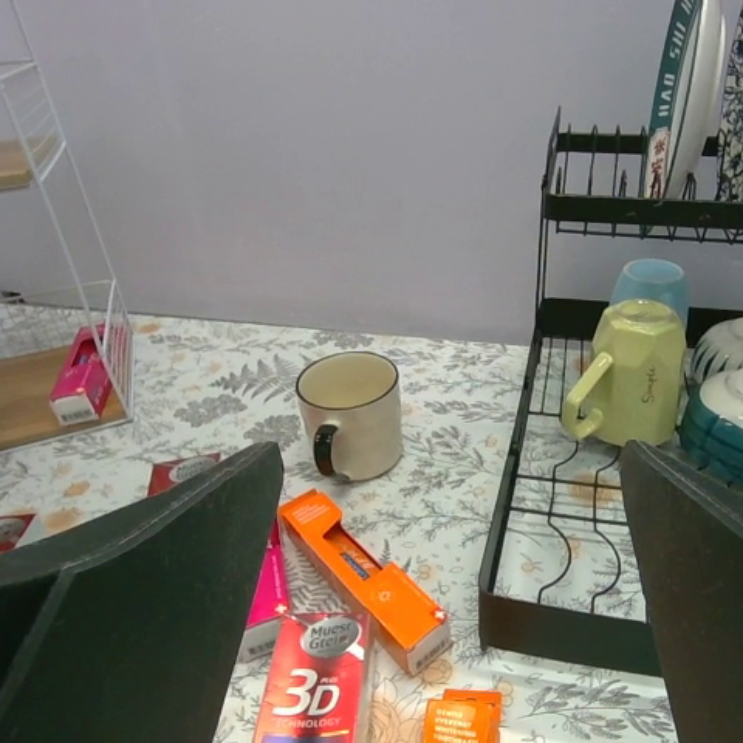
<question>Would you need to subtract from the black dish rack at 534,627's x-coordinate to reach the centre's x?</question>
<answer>yes</answer>
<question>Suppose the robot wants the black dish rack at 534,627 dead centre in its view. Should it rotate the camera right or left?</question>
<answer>right</answer>
